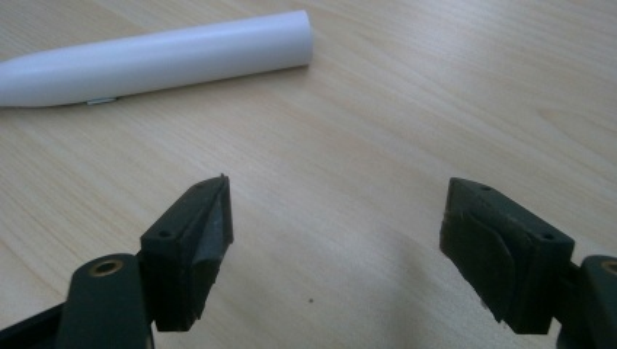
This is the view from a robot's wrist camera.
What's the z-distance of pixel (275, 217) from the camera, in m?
~0.132 m.
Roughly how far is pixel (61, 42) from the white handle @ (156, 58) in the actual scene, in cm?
~8.5 cm.
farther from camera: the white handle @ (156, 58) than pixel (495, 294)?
Yep.
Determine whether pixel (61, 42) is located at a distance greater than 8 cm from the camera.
Yep.
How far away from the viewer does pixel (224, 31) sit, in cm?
~14.6 cm.
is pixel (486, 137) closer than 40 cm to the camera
Yep.
